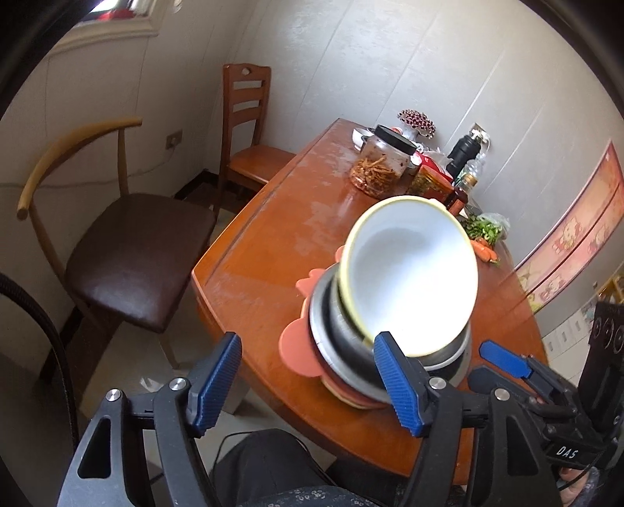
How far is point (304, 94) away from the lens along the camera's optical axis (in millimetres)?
1010

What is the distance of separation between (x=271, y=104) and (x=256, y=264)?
1244 millimetres

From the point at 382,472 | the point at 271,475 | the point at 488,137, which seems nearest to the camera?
the point at 382,472

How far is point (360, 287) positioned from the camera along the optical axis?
17.1 cm

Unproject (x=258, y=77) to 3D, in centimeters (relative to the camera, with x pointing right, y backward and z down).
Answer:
(-25.2, -87.4, -96.7)

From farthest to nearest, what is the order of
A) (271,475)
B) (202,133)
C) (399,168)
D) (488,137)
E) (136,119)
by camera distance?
(202,133), (488,137), (136,119), (399,168), (271,475)

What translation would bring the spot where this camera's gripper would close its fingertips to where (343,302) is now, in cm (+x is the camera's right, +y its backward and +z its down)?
(2.3, -2.8, -1.5)

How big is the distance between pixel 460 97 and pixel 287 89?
93.1cm

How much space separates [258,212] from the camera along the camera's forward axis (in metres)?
0.308

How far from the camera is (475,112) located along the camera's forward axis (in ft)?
2.736

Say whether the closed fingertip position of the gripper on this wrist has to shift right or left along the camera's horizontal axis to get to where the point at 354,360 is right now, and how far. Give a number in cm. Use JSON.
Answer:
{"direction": "right", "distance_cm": 2.9}

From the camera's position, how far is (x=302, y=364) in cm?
16.2

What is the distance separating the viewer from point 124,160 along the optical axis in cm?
54.3

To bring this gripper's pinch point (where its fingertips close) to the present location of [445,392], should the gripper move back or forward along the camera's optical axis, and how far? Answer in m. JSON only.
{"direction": "back", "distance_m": 0.065}

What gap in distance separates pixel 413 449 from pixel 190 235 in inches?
27.76

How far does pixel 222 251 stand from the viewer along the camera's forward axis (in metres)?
0.245

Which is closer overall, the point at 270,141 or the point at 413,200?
the point at 413,200

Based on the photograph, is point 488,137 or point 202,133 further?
point 202,133

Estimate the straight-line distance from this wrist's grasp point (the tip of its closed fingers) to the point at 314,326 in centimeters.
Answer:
3.3

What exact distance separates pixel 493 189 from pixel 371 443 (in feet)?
5.174

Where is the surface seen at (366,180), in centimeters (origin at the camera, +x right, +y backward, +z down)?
(11.4, -45.2, -18.6)

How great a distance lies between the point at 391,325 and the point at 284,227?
19.3cm

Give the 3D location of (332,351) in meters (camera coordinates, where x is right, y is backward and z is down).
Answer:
(0.015, -0.149, 0.052)

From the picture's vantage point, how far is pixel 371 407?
161 mm

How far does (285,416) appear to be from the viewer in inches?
7.29

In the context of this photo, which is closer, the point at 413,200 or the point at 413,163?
the point at 413,200

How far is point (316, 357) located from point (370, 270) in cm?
7.7
